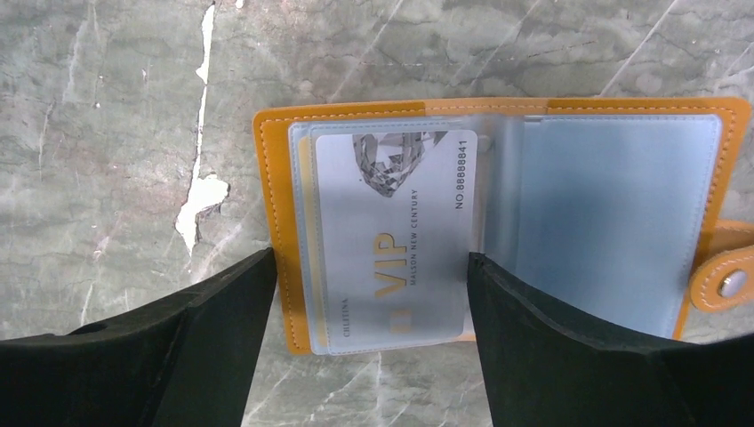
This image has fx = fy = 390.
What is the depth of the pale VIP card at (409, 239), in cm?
13.9
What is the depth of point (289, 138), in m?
0.124
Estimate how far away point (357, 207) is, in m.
0.131
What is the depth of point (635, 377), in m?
0.049
